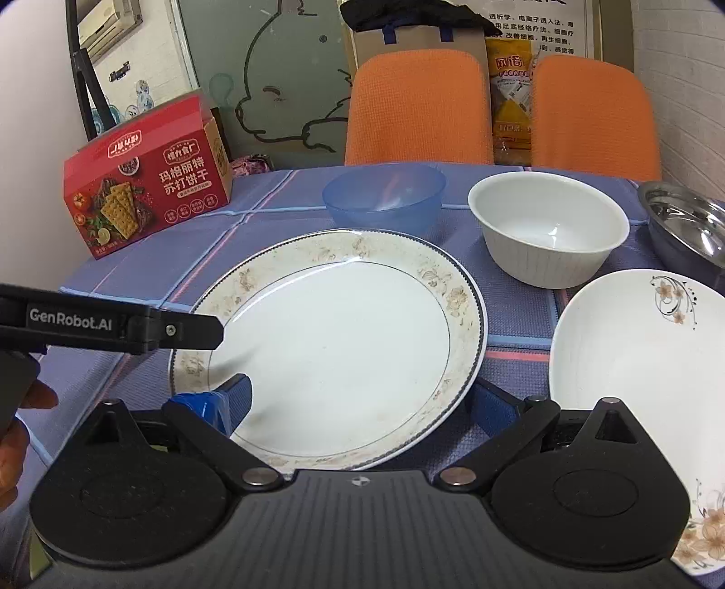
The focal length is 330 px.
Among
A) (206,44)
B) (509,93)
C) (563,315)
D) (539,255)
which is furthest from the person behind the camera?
(206,44)

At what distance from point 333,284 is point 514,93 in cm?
104.9

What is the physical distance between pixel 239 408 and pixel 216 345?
0.048 metres

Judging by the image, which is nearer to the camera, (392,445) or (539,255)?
(392,445)

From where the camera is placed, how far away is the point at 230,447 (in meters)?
0.064

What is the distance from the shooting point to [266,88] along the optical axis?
4.142ft

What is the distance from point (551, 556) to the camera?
0.032 m

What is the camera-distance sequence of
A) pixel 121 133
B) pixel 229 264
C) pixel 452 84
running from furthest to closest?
pixel 452 84, pixel 121 133, pixel 229 264

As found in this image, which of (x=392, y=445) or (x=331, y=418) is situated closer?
(x=392, y=445)

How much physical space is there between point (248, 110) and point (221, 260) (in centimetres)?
140.9

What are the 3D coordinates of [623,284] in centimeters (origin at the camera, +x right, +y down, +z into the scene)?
(15.6, -0.6, 15.7)

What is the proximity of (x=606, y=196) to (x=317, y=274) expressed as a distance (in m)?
0.222

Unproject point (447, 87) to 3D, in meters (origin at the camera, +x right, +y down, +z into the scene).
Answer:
(0.197, -0.476, 0.652)

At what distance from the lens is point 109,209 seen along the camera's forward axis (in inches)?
13.53

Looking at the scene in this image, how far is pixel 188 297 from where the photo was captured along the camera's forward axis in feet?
0.853

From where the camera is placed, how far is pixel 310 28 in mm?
1034

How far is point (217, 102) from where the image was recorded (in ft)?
4.448

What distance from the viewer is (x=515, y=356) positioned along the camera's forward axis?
0.555 ft

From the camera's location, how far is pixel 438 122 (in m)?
0.699

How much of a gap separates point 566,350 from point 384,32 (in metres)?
1.085

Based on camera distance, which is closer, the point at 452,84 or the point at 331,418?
the point at 331,418

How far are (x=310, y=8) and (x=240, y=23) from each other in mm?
344

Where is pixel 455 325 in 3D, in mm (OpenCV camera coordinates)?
(49, 16, 173)
